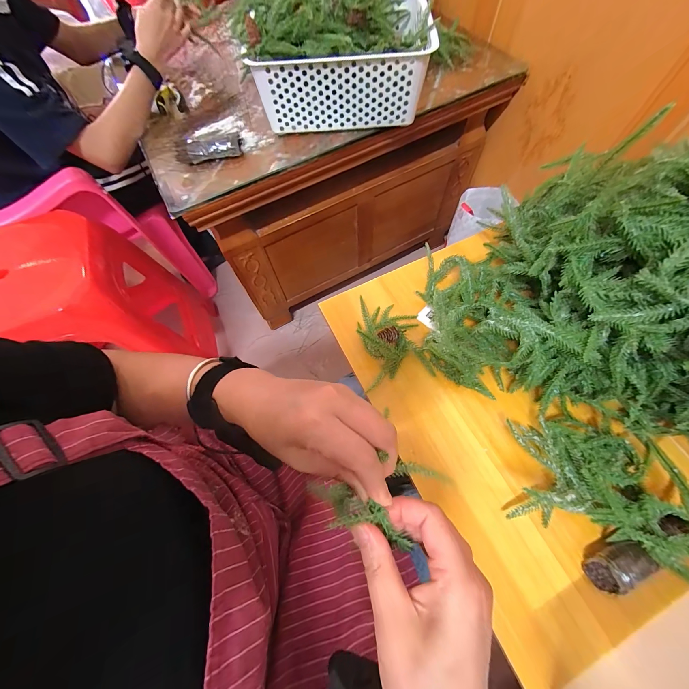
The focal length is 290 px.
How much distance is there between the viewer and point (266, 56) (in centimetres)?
44.4

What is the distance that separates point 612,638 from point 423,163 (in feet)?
2.87

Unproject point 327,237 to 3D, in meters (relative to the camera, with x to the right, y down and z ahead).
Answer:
(-0.045, -0.282, 0.763)

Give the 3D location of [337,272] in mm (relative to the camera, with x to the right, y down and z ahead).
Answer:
(-21, -223, 893)

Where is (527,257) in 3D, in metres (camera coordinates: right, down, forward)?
(0.223, -0.106, 0.354)

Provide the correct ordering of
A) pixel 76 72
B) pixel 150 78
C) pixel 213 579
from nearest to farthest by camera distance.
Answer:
pixel 213 579 → pixel 150 78 → pixel 76 72

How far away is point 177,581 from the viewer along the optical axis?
27.3 centimetres

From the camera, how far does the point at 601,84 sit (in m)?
0.54

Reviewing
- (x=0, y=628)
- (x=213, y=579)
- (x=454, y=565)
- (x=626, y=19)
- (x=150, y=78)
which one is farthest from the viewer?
(x=150, y=78)

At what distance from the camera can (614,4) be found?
481 mm

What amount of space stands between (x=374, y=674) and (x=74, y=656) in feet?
0.78

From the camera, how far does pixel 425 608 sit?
0.16 m

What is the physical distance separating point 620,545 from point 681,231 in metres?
0.30

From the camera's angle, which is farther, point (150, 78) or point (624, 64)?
point (150, 78)

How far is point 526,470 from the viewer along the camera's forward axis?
34.1cm

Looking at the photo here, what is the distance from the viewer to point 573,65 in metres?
0.56

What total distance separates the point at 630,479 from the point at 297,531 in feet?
1.25

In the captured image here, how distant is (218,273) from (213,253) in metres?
0.08

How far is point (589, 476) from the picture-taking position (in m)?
0.30

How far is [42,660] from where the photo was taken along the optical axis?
0.22 m

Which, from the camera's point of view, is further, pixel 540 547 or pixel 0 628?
pixel 540 547

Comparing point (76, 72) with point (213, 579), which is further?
point (76, 72)

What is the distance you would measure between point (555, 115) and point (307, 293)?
0.72m
